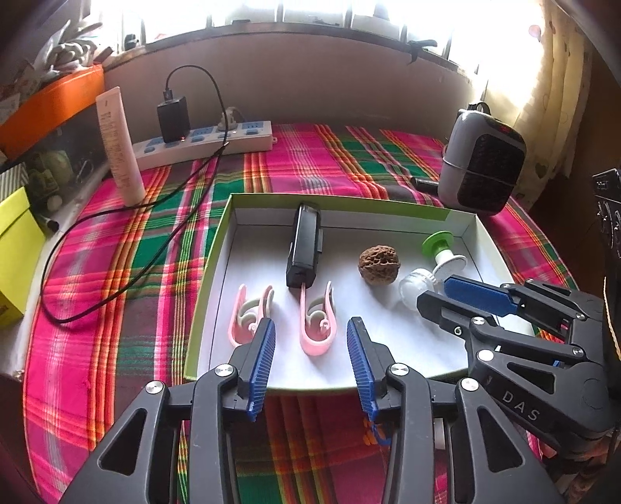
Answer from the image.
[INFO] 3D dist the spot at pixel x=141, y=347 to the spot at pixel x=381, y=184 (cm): 30.2
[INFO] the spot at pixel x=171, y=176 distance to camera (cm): 26.8
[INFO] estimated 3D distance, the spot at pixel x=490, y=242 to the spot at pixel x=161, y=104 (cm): 44.3
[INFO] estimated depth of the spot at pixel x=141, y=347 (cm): 13.1
